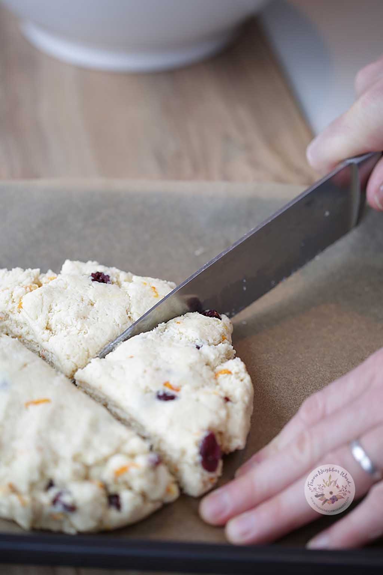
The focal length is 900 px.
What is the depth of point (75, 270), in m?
0.426
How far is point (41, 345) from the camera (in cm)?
39.3
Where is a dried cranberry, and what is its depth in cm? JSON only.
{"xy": [210, 452], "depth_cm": 35.2}
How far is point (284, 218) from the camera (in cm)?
43.6
